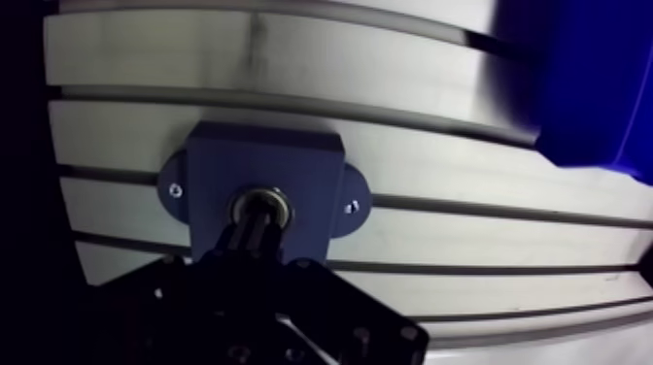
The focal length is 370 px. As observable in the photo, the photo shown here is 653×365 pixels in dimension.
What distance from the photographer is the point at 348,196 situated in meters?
0.20

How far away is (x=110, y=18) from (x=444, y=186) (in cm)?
20.9

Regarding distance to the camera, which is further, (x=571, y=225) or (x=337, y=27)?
(x=571, y=225)

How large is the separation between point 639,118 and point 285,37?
23.1 cm

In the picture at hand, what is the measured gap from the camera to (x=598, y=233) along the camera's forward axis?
24.2cm

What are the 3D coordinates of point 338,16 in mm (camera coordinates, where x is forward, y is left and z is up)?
(170, -8, 87)

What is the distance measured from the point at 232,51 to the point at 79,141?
0.11 m

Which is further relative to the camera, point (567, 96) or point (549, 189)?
point (549, 189)

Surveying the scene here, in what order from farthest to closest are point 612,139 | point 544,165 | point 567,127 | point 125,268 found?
point 125,268
point 544,165
point 567,127
point 612,139

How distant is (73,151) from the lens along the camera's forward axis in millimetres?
186

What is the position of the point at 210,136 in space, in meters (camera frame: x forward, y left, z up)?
(0.168, 0.053, 0.026)

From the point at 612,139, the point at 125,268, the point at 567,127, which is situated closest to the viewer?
the point at 612,139

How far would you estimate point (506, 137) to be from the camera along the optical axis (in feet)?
0.68

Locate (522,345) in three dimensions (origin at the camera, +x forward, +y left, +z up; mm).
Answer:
(286, -184, -141)

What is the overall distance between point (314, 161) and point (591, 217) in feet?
0.76

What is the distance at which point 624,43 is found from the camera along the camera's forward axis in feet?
0.37

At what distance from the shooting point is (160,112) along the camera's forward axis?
0.593 feet

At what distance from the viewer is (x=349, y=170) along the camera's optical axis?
0.626ft

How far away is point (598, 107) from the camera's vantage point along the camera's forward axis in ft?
0.45

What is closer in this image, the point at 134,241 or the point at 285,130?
the point at 285,130

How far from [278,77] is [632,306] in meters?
0.44

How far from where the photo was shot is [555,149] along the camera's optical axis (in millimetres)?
168

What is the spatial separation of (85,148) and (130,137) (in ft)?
0.11
